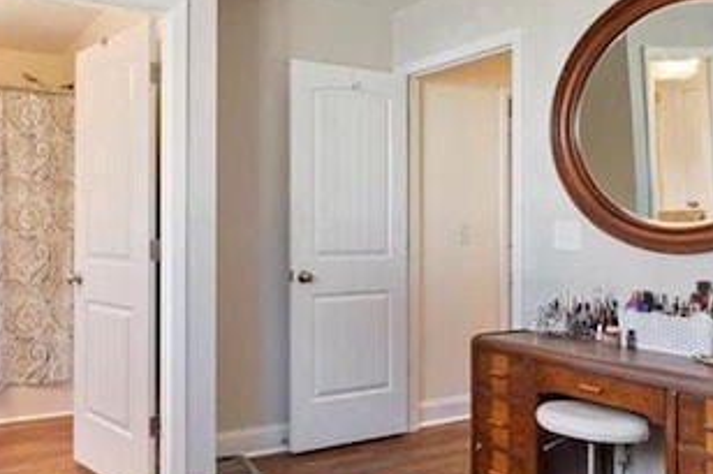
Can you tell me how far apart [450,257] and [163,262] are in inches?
85.4

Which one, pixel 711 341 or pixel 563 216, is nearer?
pixel 711 341

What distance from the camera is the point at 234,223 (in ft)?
12.1

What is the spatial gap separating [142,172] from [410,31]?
1.94 metres

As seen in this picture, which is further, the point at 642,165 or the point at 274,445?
the point at 274,445

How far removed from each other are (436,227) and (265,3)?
1.70m

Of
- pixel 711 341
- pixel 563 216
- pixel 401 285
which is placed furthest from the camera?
pixel 401 285

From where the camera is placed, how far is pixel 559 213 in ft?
10.9

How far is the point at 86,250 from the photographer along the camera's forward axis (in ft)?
10.8

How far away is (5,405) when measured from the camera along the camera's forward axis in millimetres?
4150

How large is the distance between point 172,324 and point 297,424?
1174mm

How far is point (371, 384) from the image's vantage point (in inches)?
158

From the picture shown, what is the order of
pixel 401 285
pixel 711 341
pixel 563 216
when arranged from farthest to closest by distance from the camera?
pixel 401 285 > pixel 563 216 > pixel 711 341

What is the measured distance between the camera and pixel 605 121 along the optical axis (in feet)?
10.2

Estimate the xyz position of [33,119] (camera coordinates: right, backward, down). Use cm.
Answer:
(-207, -421, -76)

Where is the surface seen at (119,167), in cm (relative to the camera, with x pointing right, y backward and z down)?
(-108, -306, -32)

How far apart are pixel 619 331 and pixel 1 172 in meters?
3.51

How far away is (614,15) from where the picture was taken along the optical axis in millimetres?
3044

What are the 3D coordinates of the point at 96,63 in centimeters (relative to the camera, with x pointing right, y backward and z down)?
(-126, -323, -84)

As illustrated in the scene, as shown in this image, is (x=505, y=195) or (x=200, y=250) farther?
(x=505, y=195)

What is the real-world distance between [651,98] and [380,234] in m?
1.55

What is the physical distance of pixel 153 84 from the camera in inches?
114

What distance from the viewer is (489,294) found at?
4.77m
